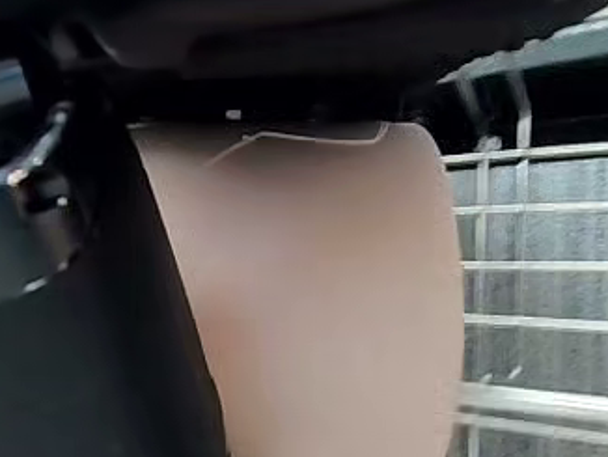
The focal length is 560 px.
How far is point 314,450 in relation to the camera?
9.1 cm

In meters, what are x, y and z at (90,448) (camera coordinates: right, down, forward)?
(-0.023, 0.024, 0.058)

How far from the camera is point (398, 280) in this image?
0.303ft

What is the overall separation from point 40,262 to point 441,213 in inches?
2.61

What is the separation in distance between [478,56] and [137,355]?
0.168 feet

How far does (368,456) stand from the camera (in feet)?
0.307

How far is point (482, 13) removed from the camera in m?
0.058

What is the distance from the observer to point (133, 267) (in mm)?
58

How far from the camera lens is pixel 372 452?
94 mm

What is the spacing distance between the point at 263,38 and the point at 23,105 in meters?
0.024

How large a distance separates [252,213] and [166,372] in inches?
1.37

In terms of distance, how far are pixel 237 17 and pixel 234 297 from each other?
0.155 ft

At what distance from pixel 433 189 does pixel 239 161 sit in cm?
3.2

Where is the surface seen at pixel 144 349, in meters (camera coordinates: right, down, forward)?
(-0.018, 0.013, 0.060)

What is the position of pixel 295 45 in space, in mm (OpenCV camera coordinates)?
(-1, -18, 58)

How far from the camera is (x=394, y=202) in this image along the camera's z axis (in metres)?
0.096

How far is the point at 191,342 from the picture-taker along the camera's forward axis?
2.76 inches

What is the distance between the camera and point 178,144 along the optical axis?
0.094m
